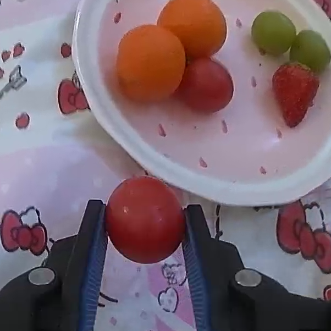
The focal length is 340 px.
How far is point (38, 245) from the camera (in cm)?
14.8
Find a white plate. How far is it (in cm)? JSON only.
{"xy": [322, 176], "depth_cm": 17.7}
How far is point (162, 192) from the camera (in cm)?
11.0
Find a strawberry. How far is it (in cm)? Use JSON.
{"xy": [295, 93], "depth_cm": 20.3}
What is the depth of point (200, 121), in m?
0.206
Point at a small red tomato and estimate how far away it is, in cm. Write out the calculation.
Pixel: (206, 83)
Endpoints: (196, 111), (218, 61)
Apparent size = √((218 - 196)² + (111 - 61)²) = 55 px
Physical size ≈ 3.2 cm
Depth = focal length · physical size / apparent size = 340 · 3.2 / 55 = 19.8 cm
